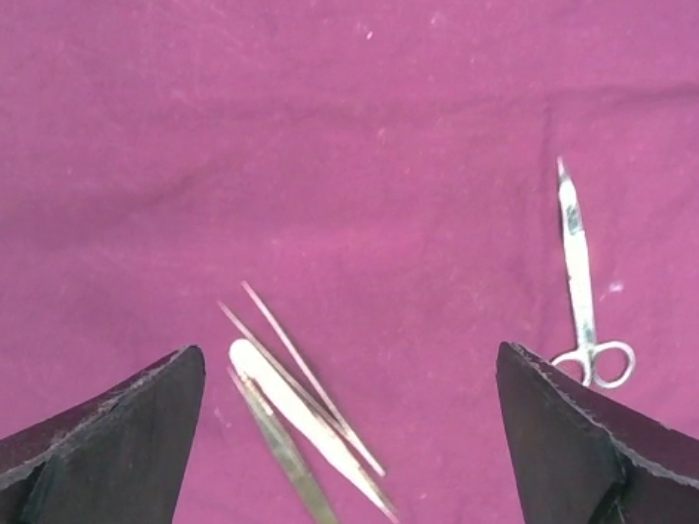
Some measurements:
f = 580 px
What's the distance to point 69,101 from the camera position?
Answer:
269 millimetres
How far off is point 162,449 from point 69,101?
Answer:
207 millimetres
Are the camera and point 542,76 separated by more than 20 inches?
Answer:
No
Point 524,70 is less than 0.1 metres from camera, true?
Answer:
No
